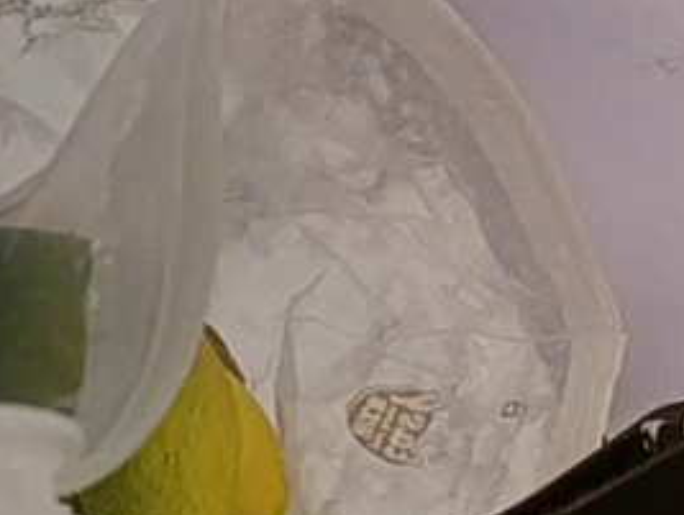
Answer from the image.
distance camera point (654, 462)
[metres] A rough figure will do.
0.12
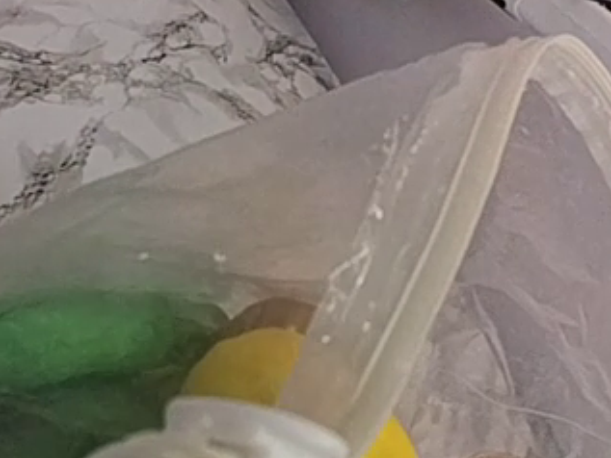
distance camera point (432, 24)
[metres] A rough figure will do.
0.67
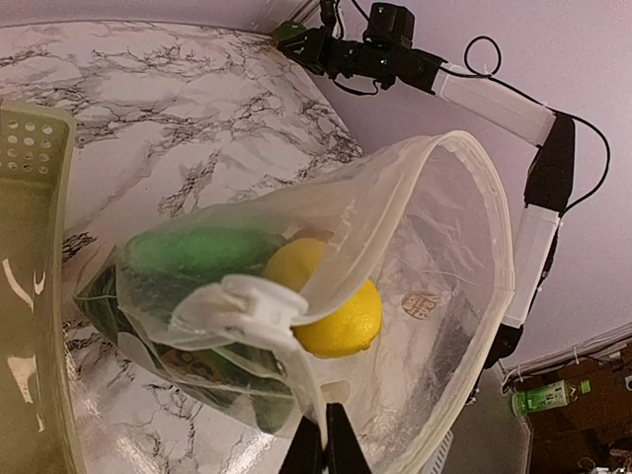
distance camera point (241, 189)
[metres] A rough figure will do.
0.39
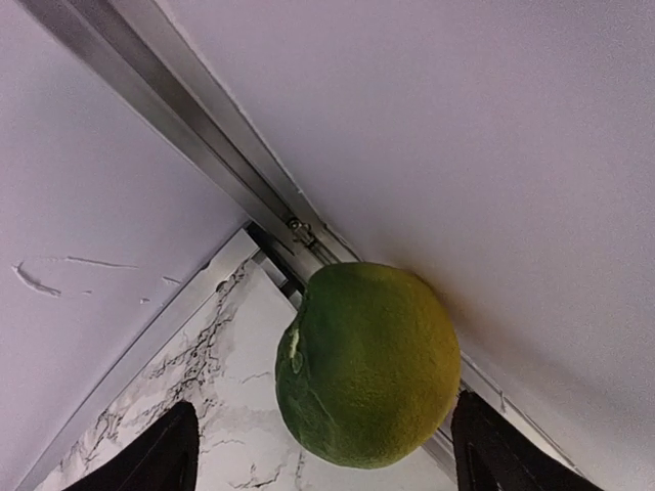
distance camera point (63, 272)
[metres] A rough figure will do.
0.15
